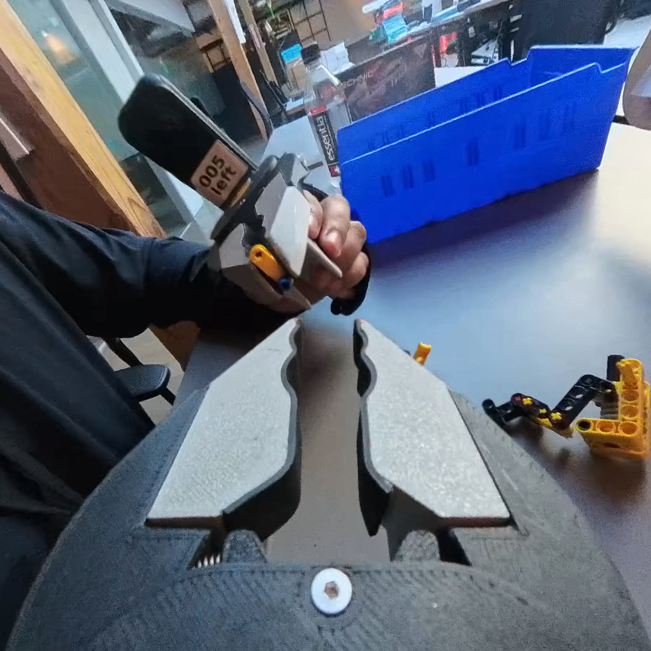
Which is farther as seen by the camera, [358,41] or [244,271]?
[358,41]

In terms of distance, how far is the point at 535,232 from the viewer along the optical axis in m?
0.343

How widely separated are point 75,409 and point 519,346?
0.372 m

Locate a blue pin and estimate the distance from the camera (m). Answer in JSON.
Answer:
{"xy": [285, 284], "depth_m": 0.158}

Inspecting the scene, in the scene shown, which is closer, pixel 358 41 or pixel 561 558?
pixel 561 558

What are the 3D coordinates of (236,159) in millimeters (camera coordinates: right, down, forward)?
(-66, -121, 268)

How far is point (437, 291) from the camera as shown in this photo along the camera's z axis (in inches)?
12.73

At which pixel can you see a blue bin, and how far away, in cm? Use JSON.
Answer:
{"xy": [474, 145], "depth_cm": 37.4}

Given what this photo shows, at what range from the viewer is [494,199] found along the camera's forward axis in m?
0.414

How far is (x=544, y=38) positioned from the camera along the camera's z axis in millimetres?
1405

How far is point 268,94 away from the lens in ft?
15.976

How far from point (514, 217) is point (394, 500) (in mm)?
394

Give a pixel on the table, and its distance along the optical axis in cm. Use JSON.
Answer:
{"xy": [540, 292], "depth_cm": 27.5}

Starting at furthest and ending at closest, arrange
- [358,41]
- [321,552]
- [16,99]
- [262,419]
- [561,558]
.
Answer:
[358,41], [16,99], [321,552], [262,419], [561,558]

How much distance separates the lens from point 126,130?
0.229m

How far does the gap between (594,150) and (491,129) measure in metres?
0.120

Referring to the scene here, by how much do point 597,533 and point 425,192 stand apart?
35.7cm

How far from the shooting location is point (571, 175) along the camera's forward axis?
0.398m

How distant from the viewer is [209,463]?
0.071 m

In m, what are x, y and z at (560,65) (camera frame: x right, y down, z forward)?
(0.282, -0.307, 0.438)

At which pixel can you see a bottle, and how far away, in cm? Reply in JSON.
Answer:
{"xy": [325, 124], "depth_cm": 61.3}
